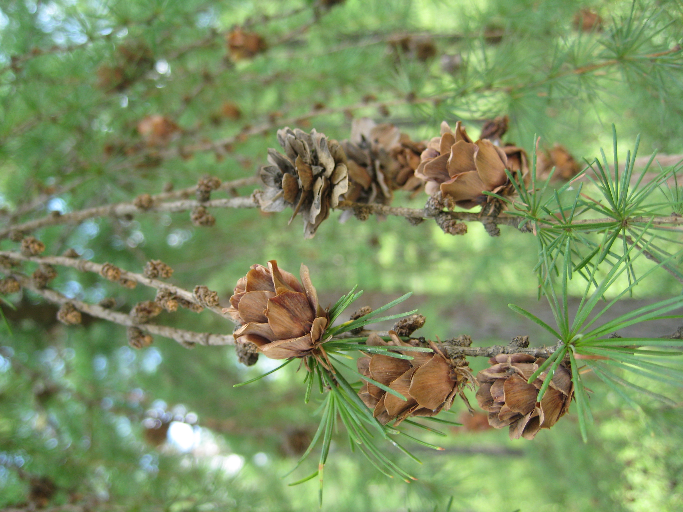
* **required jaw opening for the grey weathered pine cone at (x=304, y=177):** 2.3 cm
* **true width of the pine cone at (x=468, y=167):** 2.2 cm
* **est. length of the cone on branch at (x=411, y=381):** 2.5 cm
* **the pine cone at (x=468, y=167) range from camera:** 11.4 cm
